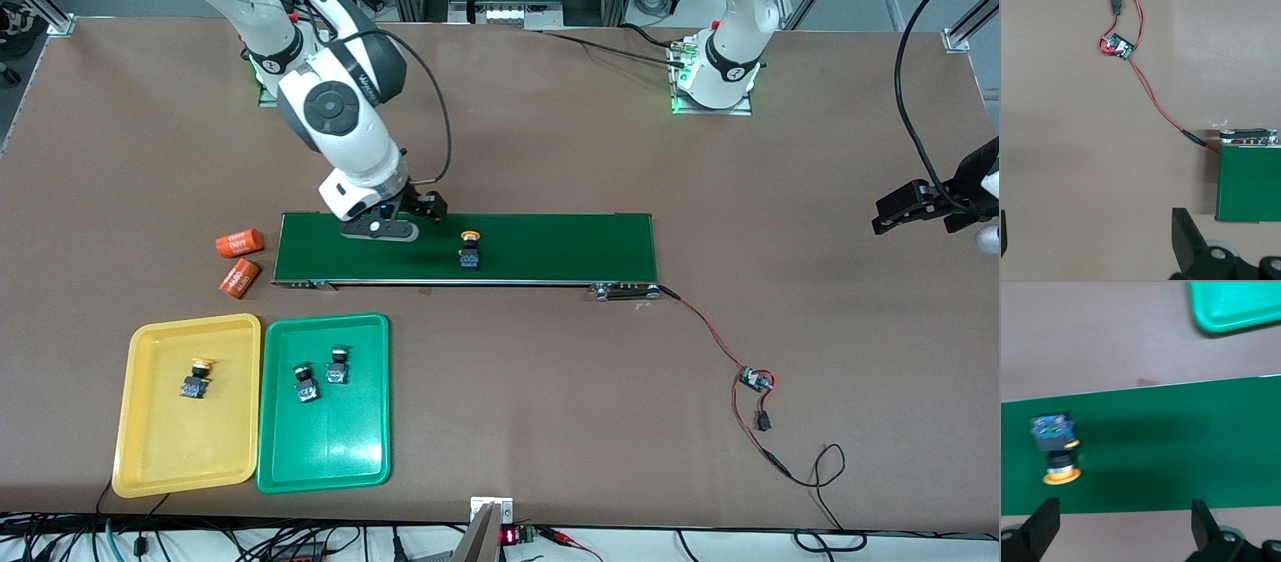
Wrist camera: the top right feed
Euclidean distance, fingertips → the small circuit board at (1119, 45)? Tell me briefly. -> From the fingertips, the distance to the small circuit board at (1119, 45) comes to 444 millimeters.
